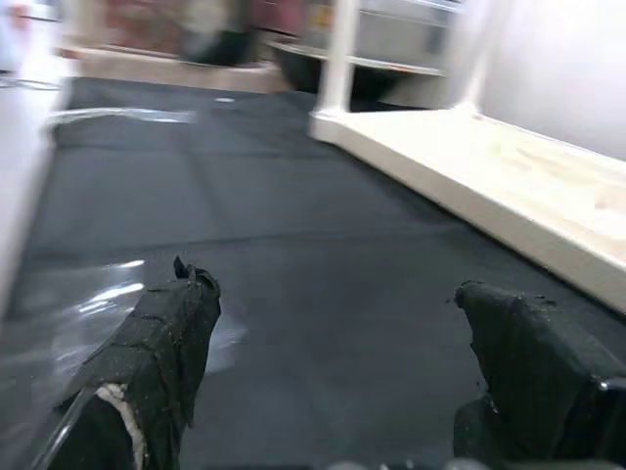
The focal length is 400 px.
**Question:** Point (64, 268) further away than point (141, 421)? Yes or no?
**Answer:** Yes.

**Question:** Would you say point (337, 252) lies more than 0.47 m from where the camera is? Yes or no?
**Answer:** No.

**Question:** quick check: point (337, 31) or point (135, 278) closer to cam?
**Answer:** Point (135, 278).

